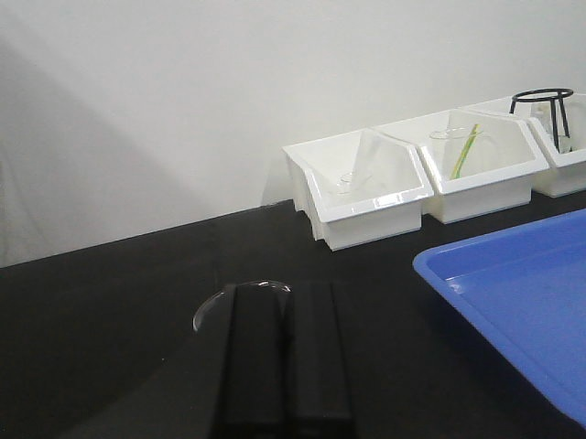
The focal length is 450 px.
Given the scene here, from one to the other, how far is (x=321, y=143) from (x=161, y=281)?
346 mm

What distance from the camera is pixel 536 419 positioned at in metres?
0.309

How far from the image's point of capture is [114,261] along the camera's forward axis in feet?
2.371

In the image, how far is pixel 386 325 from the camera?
17.08 inches

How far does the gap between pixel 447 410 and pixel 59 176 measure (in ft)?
2.278

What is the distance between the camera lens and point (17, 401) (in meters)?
0.432

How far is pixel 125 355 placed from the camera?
0.472 meters

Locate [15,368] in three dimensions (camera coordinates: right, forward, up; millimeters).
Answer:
(-287, 487, -179)

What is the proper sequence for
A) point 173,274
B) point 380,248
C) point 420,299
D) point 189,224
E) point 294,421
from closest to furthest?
point 294,421 → point 420,299 → point 380,248 → point 173,274 → point 189,224

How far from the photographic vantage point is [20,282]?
2.343 feet

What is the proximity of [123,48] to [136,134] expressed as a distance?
0.141 m

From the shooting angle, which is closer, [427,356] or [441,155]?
[427,356]

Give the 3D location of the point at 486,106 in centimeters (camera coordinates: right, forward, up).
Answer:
(35.2, 79.0, 16.4)

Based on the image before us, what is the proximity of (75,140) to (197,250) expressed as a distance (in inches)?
11.24

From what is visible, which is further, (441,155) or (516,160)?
(441,155)

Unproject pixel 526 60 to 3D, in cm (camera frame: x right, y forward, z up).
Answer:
(45.5, 85.7, 26.4)

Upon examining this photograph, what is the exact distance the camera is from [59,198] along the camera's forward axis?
78.4cm

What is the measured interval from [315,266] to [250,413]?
0.506 m

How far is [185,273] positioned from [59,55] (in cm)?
41.0

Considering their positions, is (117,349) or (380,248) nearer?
(117,349)

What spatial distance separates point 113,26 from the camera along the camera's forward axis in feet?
2.380

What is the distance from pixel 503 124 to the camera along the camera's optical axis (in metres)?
0.644

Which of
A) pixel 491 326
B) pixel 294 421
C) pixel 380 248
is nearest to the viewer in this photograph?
pixel 294 421
